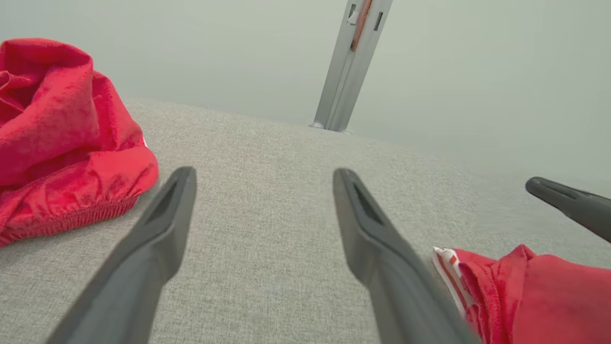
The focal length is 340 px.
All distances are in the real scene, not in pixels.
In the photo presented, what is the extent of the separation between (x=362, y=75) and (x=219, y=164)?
51.9cm

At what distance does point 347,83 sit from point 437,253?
547 mm

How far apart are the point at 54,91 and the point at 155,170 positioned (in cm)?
9.7

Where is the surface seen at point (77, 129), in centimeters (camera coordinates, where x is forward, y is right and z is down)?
(22.0, -16.0, -3.0)

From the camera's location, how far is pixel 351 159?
1.372ft

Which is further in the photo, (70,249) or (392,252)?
(70,249)

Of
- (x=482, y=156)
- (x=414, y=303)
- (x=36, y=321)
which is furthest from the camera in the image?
(x=482, y=156)

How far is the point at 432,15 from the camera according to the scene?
708 millimetres

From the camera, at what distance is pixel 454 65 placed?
0.771 metres

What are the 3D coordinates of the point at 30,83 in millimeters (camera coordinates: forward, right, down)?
(205, -187, -60)

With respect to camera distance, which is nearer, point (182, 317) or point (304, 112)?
point (182, 317)

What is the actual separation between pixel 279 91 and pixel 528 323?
2.102 ft

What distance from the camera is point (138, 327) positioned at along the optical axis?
0.063 meters

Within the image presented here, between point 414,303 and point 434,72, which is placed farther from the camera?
point 434,72

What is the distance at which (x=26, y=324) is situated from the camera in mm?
173

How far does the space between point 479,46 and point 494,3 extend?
84 mm

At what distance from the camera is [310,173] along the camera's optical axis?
0.365 meters

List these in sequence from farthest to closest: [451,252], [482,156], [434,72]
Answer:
[482,156] > [434,72] > [451,252]

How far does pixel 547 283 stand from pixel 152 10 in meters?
0.742

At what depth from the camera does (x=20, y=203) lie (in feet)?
0.640

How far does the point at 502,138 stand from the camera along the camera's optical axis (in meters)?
0.884

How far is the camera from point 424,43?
0.739m

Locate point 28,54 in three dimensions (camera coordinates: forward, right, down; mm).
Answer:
(200, -185, -79)
